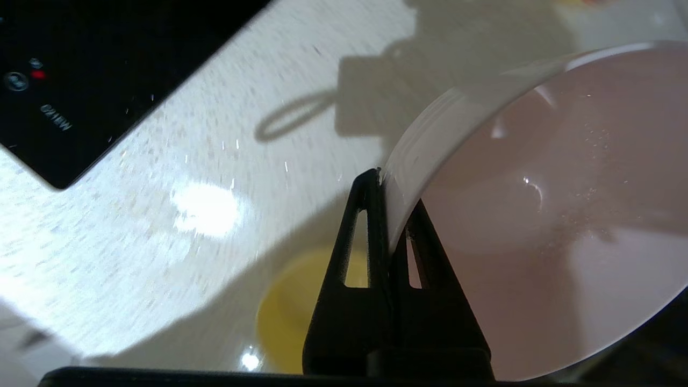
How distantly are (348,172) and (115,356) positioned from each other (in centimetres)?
27.4

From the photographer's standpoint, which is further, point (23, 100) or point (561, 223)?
point (23, 100)

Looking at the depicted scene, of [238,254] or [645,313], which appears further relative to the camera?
[238,254]

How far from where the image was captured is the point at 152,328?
32.1 cm

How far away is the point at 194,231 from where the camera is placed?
12.20 inches

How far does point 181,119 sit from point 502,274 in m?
0.262

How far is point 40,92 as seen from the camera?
0.265m

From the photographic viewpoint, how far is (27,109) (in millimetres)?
268

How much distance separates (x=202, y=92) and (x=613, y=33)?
0.373m

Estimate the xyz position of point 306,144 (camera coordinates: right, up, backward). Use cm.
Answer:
(-3.3, 4.7, -30.4)

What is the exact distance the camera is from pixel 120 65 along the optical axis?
0.876 feet

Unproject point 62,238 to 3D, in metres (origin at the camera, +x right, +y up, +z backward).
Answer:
(-0.238, -0.034, -0.293)

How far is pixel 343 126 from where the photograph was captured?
0.305m

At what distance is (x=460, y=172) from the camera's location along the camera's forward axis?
0.511 ft

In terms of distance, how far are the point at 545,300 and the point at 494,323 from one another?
0.086 feet

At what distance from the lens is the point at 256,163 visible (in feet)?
0.993

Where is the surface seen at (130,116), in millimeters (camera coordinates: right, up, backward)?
(-170, 65, -276)

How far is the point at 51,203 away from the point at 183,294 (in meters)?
0.130

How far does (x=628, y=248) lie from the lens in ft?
0.476

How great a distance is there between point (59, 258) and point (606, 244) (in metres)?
0.386

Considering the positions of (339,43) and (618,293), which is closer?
(618,293)
